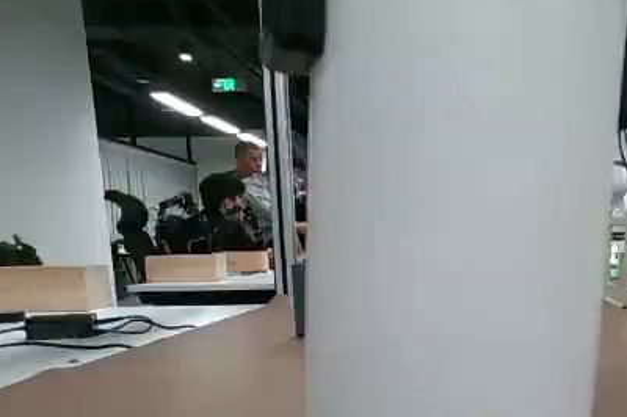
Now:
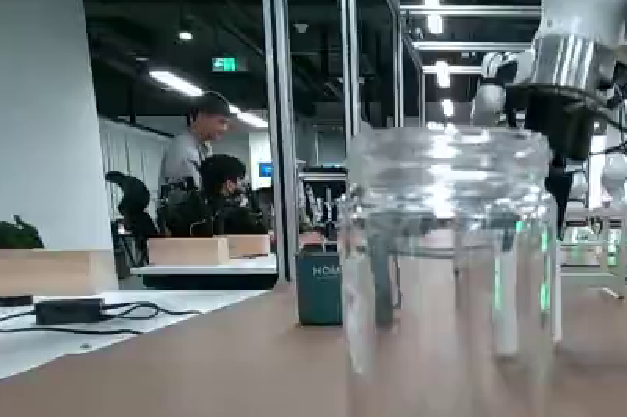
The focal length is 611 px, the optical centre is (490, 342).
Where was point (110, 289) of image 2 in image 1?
[106, 305]
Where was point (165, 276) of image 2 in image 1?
[162, 293]
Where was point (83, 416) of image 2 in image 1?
out of view
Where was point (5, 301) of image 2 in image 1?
out of view
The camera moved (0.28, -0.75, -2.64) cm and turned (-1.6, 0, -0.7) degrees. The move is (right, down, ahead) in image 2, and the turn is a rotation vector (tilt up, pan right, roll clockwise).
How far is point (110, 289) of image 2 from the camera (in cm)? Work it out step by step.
Match in image 1: (106, 305)
Lens distortion: small
Corrected for the turn = (106, 305) rotated by (1.6, 0, 0.7) degrees = (106, 283)
Disparity in y = 283 - 289 = -6 px, too small to triangulate
Depth ~ 138.8 cm
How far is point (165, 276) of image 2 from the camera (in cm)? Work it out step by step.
Match in image 1: (162, 293)
Lens distortion: small
Corrected for the turn = (162, 293) rotated by (1.6, 0, 0.7) degrees = (162, 272)
Disparity in y = 272 - 276 = -4 px, too small to triangulate
Depth ~ 203.7 cm
